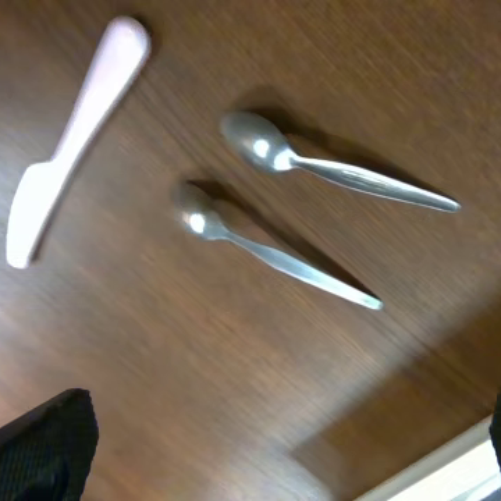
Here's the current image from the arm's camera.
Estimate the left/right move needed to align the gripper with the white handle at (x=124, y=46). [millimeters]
Left: 90 millimeters
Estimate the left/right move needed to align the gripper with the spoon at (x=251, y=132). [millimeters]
Left: 24 millimeters
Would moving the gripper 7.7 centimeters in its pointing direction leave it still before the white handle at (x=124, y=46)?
Yep
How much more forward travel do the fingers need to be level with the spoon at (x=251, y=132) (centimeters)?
16.8 centimeters
